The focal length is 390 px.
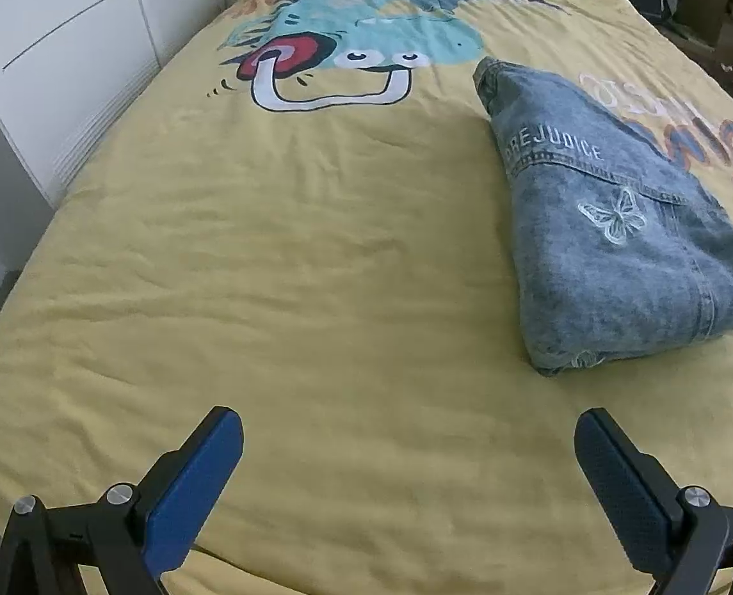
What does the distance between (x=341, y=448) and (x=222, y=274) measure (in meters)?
0.189

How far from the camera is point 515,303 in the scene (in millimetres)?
293

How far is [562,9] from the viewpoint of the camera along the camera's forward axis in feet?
2.544

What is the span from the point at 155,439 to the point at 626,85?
820 millimetres

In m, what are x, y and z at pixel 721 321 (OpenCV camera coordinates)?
(0.274, 0.020, 0.213)

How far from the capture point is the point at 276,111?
0.487 meters

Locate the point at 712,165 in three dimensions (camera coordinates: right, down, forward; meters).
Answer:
(0.485, -0.191, 0.373)

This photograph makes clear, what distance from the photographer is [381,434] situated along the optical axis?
254mm

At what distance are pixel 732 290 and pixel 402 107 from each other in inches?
16.62

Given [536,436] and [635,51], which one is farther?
[635,51]

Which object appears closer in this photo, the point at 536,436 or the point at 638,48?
the point at 536,436

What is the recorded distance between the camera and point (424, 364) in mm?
277

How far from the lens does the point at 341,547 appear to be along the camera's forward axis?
21.4 centimetres

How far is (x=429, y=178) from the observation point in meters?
0.379

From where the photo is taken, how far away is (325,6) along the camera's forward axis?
0.797 m

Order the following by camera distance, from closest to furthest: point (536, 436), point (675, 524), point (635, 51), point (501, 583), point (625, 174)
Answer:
point (675, 524)
point (501, 583)
point (536, 436)
point (625, 174)
point (635, 51)

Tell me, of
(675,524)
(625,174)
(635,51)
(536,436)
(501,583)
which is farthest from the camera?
(635,51)

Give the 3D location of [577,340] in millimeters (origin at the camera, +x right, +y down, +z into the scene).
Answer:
(133, 28, 223)

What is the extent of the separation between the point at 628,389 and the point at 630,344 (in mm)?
43

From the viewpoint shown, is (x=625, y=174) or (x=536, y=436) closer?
(x=536, y=436)

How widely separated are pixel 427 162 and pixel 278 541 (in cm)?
37.0

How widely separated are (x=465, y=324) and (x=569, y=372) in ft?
0.286

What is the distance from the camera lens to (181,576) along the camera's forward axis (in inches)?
7.98
